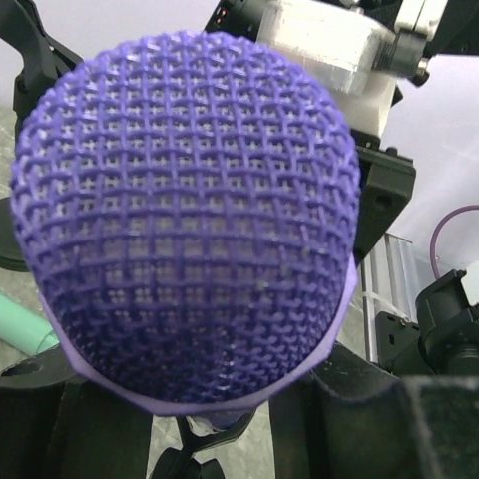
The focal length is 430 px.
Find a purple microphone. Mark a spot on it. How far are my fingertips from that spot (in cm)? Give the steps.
Where the fingertips would meet: at (216, 293), depth ~ 14.9 cm
Purple microphone: at (184, 182), depth ~ 6.3 cm
Ahead = object depth - fingertip depth = 6.3 - 14.9 = -8.6 cm
Right of the fingertips ~ -0.1 cm
Down from the fingertips ~ -2.6 cm
Total distance = sqrt(ahead**2 + right**2 + down**2) = sqrt((-8.6)**2 + (-0.1)**2 + (-2.6)**2) = 9.0 cm
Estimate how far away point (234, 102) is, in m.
0.07
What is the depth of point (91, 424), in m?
0.07
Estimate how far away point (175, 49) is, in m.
0.07
